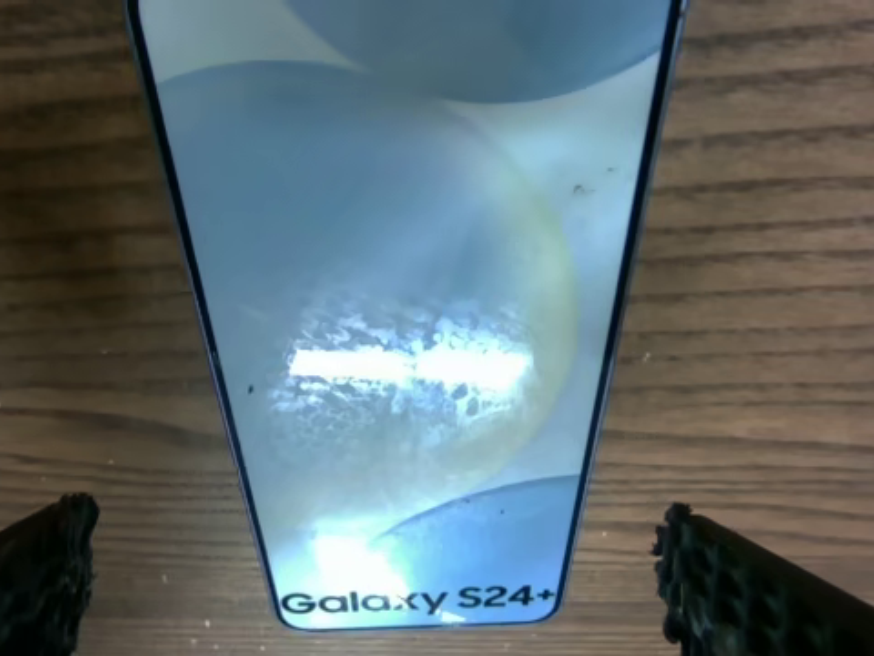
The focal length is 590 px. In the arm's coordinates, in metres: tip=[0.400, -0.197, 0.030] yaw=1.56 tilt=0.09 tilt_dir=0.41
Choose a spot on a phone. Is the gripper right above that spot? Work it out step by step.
Phone: pixel (410, 139)
Going straight down, the gripper lands at: (376, 424)
Error right in the image ~ 0.005 m
Error up in the image ~ 0.057 m
Image right, in the arm's axes = (cos(yaw), sin(yaw)) = (cos(1.56), sin(1.56)) = (0.011, 1.000)
Image up, in the arm's axes = (-sin(yaw), cos(yaw)) = (-1.000, 0.011)
Move = error right * image right + error up * image up = 0.005 * (0.011, 1.000) + 0.057 * (-1.000, 0.011) = (-0.057, 0.006) m
Target = tip + move = (0.400, -0.197) + (-0.057, 0.006) = (0.343, -0.191) m
Distance to move = sqrt((-0.057)**2 + 0.006**2) = 0.057 m
Lined up (within 0.02 m)? 0.057 >= 0.02, so no
